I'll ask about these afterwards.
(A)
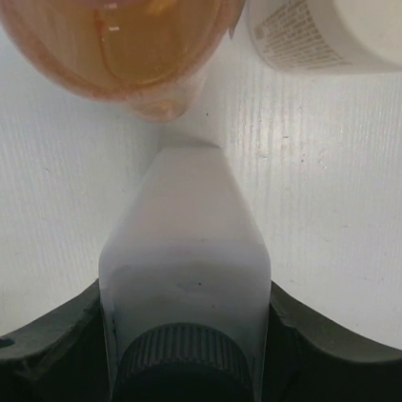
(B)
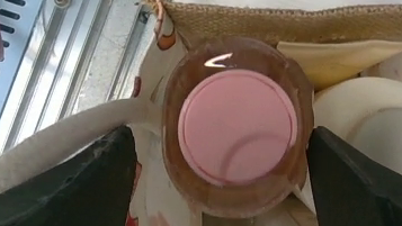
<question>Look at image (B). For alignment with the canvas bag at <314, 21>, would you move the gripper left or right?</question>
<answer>right</answer>
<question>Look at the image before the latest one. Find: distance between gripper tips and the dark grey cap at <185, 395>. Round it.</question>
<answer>approx. 7 cm</answer>
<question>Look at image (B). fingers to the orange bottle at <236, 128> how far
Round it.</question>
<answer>approx. 4 cm</answer>
